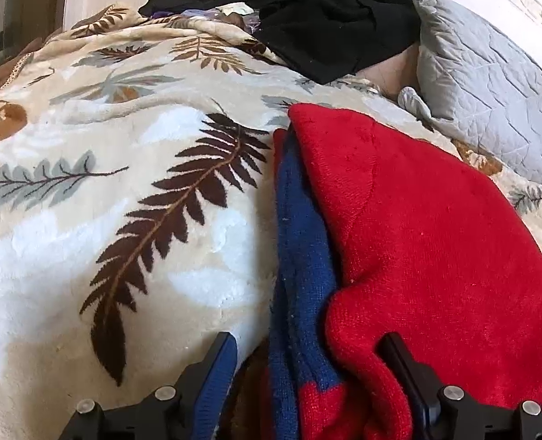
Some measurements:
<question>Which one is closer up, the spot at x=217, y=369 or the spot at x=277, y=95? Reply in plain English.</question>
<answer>It looks like the spot at x=217, y=369 is nearer.</answer>
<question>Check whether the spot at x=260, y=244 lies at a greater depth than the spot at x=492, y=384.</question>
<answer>Yes.</answer>
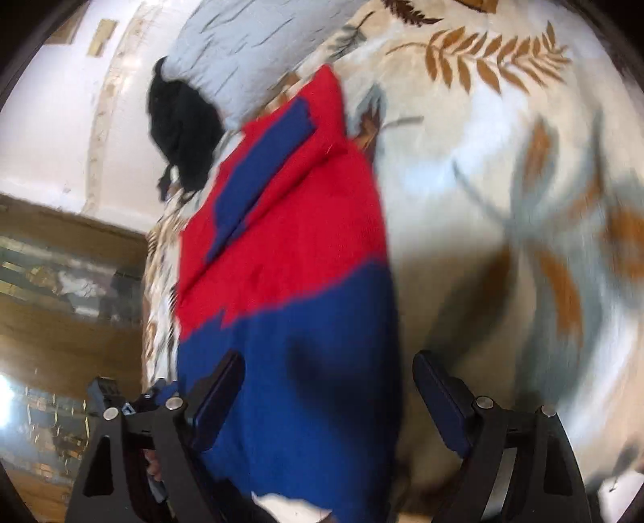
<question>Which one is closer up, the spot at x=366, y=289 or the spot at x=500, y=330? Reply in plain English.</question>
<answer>It looks like the spot at x=500, y=330 is nearer.</answer>
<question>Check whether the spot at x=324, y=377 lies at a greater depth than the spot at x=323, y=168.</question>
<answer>No.</answer>
